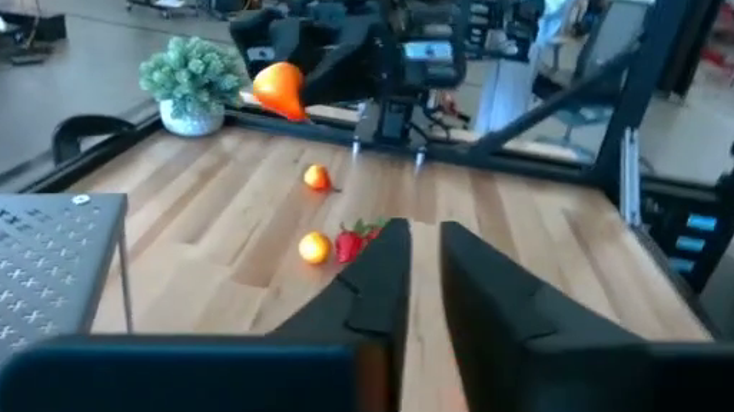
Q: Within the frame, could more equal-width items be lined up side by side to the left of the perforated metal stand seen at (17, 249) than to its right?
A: No.
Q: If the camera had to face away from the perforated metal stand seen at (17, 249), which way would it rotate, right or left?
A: Right.
